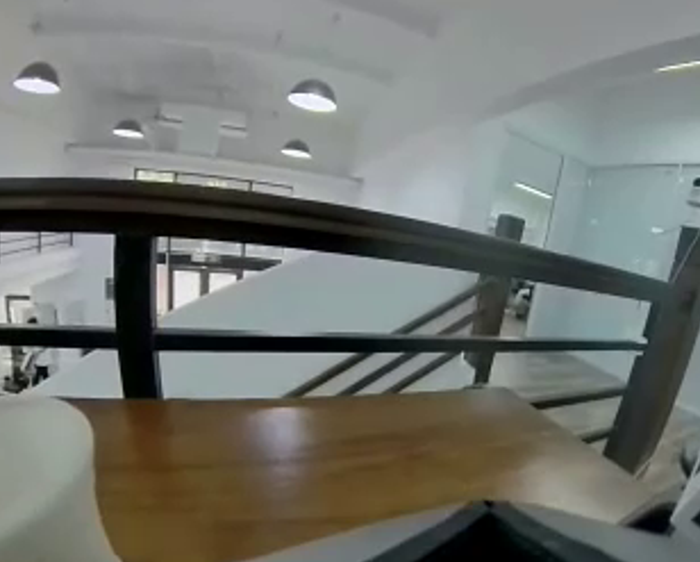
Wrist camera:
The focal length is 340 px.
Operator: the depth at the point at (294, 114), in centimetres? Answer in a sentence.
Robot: The depth of the point at (294, 114) is 605.3 centimetres.
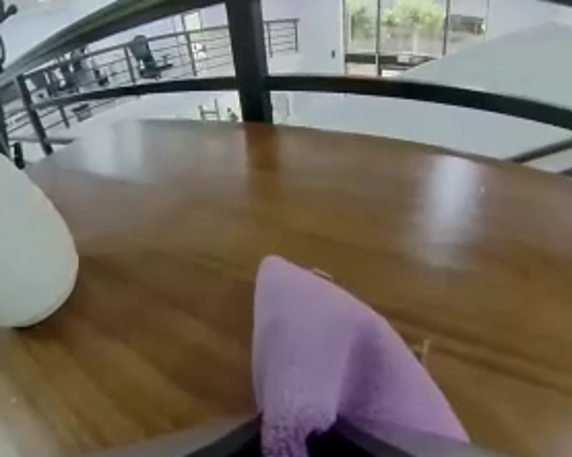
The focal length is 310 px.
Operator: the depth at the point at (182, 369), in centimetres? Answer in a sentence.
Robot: The depth of the point at (182, 369) is 17.1 centimetres.
